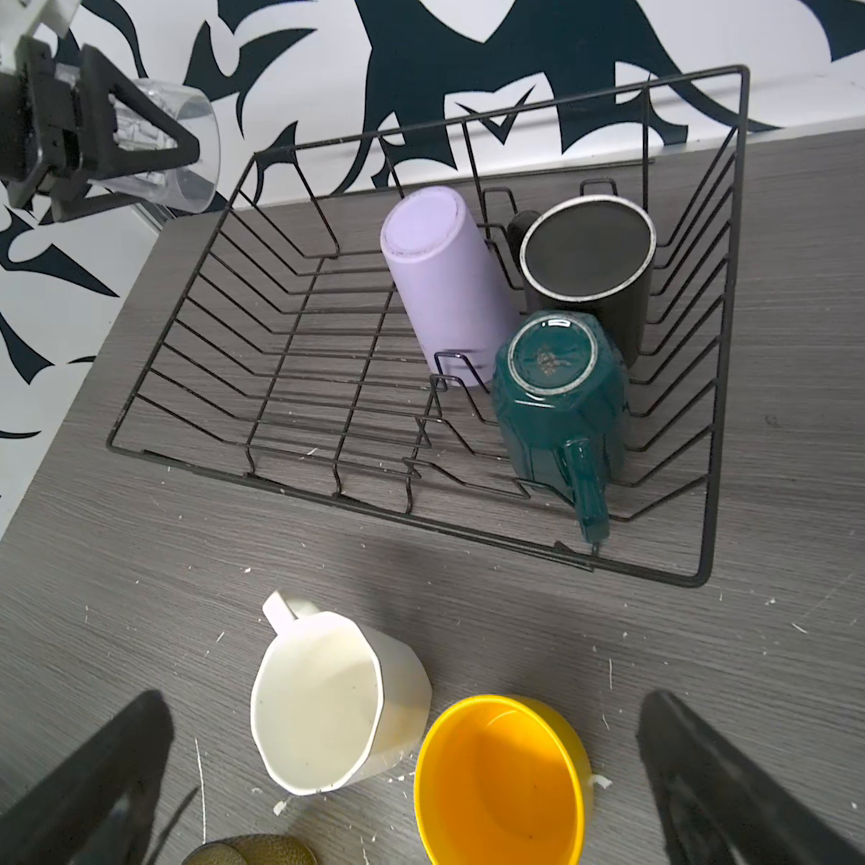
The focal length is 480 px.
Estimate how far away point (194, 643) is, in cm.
44.1
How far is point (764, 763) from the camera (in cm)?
26.9
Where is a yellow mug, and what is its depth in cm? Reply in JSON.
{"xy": [502, 779], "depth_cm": 30.9}
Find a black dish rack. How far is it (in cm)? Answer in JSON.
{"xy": [286, 394], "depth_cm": 52.0}
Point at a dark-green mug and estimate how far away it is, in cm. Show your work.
Position in the image: (560, 367)
Edge pixels: (500, 428), (623, 428)
Size in the image = 623 - 500 = 123 px
Actual size ≈ 6.8 cm
Depth = focal length × actual size / size in the image = 480 × 6.8 / 123 = 26.5 cm
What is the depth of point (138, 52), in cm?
56.4
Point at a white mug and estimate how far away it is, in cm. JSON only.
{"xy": [344, 692], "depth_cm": 34.2}
